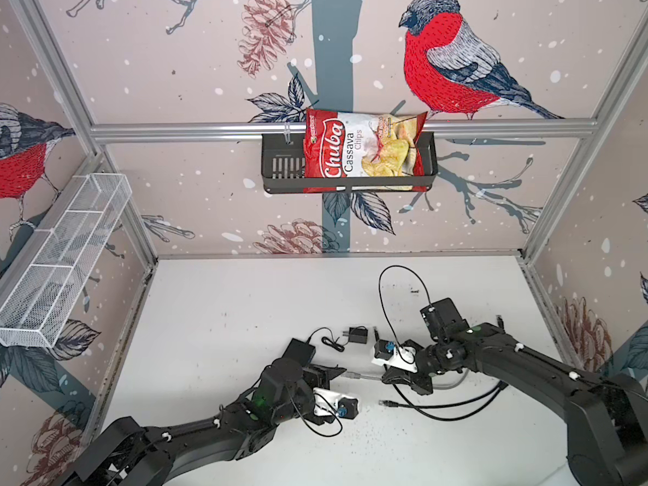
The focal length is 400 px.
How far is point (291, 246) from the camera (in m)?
1.280
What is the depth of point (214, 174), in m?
1.087
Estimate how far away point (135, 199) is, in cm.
113.0
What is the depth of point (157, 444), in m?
0.474
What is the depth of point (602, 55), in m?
0.861
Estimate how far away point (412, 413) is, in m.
0.916
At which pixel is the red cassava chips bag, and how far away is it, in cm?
(339, 144), 90.9 cm
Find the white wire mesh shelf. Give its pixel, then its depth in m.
(32, 311), 0.716 m
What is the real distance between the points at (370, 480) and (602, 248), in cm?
77.1
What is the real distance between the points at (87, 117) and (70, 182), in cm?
16.4
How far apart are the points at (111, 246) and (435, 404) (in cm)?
93.6
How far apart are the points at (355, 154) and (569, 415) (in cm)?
66.8
